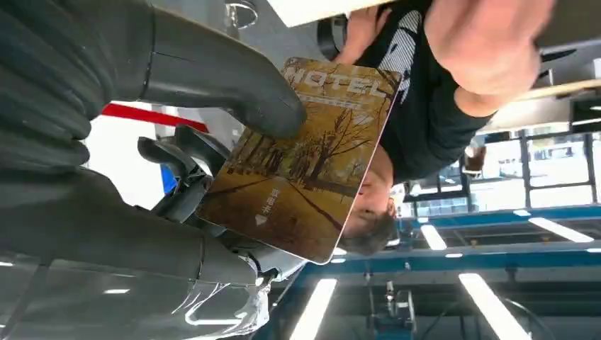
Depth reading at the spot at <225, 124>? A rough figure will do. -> 1.4 m
